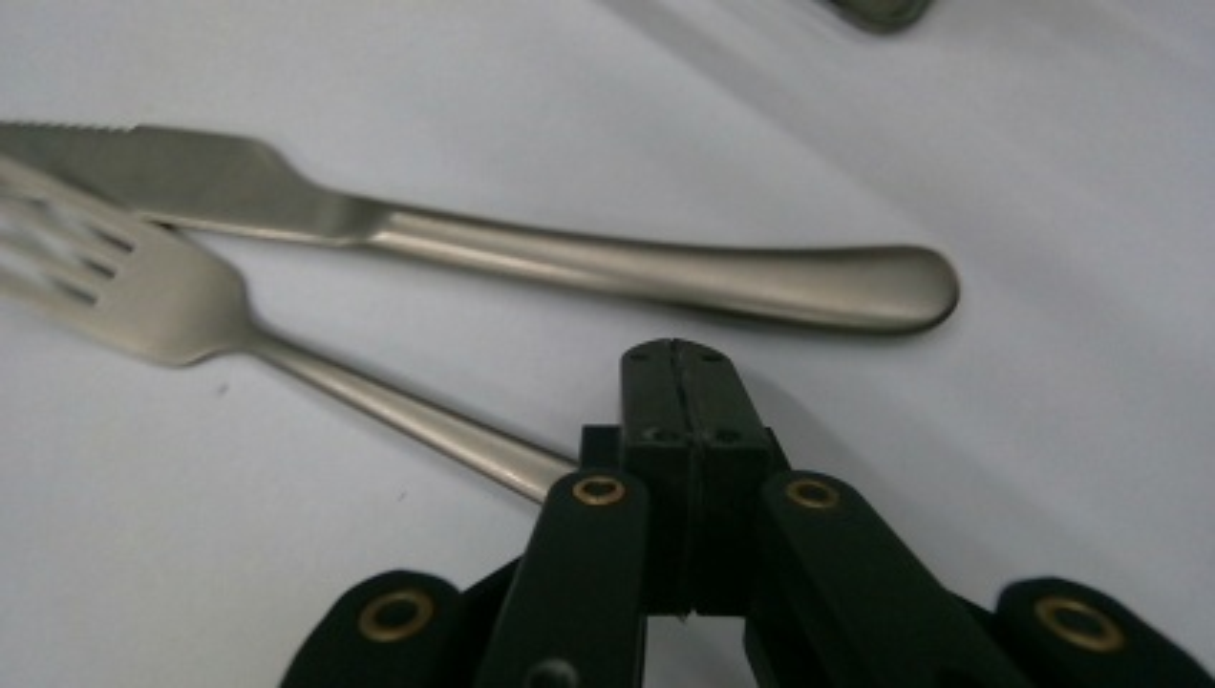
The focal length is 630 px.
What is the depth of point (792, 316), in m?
0.114
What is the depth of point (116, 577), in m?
0.106
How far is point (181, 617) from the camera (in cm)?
10.4
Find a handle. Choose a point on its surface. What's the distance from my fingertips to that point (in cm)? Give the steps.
Where the fingertips would meet: pixel (656, 380), depth: about 11.2 cm
Handle: pixel (884, 288), depth: about 11.5 cm
Forward = object depth - fingertip depth = 11.5 - 11.2 = 0.3 cm
Right of the fingertips: about 4.2 cm
Down from the fingertips: about -1.7 cm
Total distance = sqrt(forward^2 + right^2 + down^2) = sqrt(0.3^2 + 4.2^2 + (-1.7)^2) = 4.5 cm
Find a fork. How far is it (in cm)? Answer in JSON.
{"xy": [133, 285], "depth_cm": 11.9}
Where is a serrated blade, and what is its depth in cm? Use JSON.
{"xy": [196, 179], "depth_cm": 12.4}
